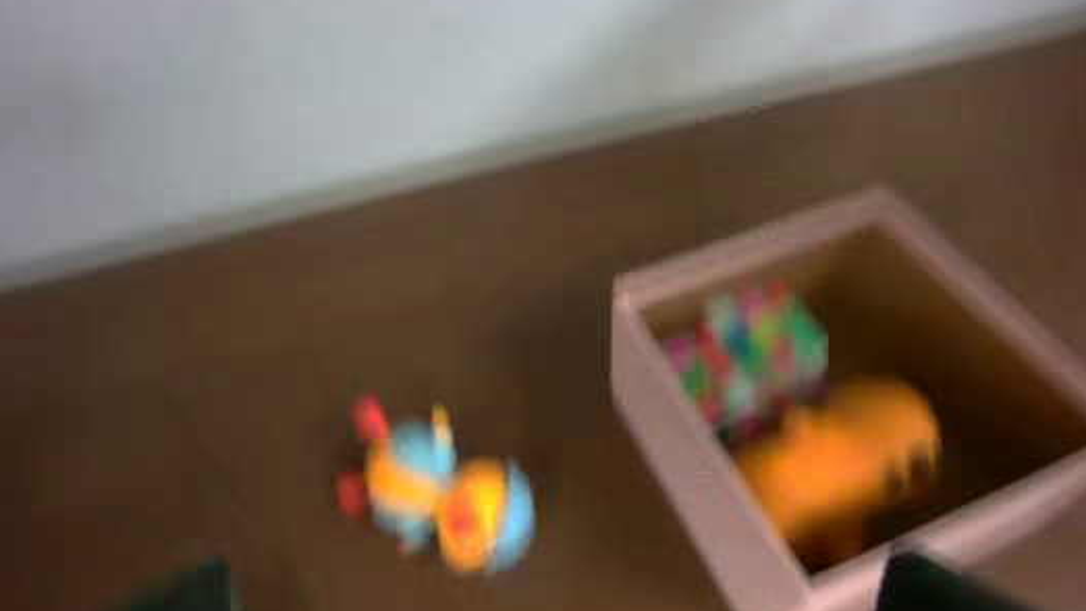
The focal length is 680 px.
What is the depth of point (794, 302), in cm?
42.0
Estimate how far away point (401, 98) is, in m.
0.555
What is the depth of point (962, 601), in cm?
7.6
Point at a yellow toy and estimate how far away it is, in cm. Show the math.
Position in the image: (833, 468)
Edge pixels: (821, 408), (872, 510)
Size in pixels = √((872 − 821)² + (510 − 408)²) = 114 px
Actual size ≈ 5.9 cm
Depth = focal length × actual size / size in pixels = 680 × 5.9 / 114 = 35.2 cm
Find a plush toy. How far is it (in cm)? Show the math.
Position in the image: (486, 512)
Edge pixels: (484, 460), (484, 570)
Size in pixels = 570 − 460 = 110 px
Actual size ≈ 6.1 cm
Depth = focal length × actual size / size in pixels = 680 × 6.1 / 110 = 37.7 cm
